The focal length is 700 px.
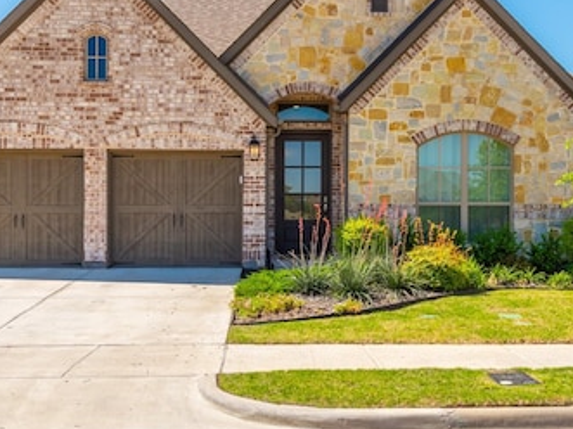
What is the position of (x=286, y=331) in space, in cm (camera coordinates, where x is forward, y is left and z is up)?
(964, 0, -157)

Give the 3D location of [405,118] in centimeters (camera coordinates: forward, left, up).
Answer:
(1491, -253, 205)

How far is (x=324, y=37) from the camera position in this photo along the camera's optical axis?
53.2ft

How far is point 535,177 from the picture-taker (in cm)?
1508

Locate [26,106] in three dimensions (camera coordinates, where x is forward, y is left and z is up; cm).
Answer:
(1457, 547, 228)

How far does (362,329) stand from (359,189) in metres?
5.65

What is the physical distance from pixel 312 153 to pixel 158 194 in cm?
382

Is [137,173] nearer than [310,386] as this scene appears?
No

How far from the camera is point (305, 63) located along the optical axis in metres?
16.3

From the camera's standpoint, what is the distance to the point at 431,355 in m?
8.45

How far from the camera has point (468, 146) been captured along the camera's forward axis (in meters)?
15.1

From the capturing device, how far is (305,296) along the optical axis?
38.4ft

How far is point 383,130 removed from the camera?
48.9 feet

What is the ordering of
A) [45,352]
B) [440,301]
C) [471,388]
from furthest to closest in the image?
[440,301] > [45,352] > [471,388]

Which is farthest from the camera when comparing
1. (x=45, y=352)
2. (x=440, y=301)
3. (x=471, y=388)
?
(x=440, y=301)

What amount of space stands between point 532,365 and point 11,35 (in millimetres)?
11978

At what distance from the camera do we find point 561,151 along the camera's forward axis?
15.1 metres

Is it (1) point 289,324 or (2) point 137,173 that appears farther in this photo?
(2) point 137,173

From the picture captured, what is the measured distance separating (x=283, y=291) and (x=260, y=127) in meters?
4.47

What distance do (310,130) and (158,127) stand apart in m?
3.75

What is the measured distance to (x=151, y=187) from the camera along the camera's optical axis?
15.3m

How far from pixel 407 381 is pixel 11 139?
35.1 ft

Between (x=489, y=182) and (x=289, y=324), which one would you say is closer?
(x=289, y=324)
